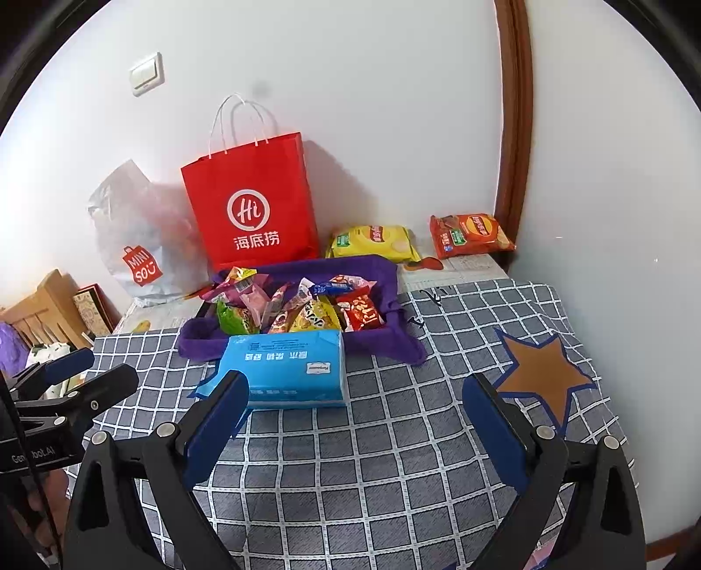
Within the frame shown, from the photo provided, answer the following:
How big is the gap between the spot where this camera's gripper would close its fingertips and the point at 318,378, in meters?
0.164

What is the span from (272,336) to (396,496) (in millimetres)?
240

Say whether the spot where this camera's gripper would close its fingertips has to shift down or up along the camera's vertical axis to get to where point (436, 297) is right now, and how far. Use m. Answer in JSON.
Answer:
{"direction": "up", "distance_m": 0.038}

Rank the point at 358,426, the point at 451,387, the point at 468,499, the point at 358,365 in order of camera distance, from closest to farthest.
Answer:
the point at 468,499 → the point at 358,426 → the point at 451,387 → the point at 358,365

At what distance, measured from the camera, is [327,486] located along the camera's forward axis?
0.732ft

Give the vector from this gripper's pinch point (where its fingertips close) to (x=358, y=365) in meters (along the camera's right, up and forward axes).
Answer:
(0.002, -0.054, 0.229)

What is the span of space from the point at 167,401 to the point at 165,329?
167mm

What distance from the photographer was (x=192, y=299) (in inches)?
20.22

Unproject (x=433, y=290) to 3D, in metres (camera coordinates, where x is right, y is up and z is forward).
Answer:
(0.134, 0.015, 0.457)

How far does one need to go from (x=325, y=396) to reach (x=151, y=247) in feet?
1.472

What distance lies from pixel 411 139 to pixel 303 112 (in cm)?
23.0

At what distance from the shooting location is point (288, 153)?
39.3 centimetres

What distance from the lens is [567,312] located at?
0.438 meters

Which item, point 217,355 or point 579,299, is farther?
point 579,299

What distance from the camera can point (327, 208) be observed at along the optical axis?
58.1 cm

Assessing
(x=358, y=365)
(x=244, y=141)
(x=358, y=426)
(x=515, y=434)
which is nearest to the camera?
(x=515, y=434)

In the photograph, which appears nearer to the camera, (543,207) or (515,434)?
(515,434)

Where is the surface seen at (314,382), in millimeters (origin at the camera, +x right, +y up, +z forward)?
(-44, -90, 278)

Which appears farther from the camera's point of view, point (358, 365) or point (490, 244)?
point (490, 244)

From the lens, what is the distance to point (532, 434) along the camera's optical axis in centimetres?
6.3

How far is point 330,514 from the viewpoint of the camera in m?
0.203

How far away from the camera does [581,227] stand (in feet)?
1.200

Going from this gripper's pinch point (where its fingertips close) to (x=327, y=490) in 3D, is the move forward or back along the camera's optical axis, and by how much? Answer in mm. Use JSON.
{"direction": "forward", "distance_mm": 91}

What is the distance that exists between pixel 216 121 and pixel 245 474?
0.608m

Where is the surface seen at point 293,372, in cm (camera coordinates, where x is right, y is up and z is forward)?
(-7.0, -8.1, 28.7)

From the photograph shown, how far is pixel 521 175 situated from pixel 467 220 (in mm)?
183

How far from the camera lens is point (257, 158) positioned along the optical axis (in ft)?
1.292
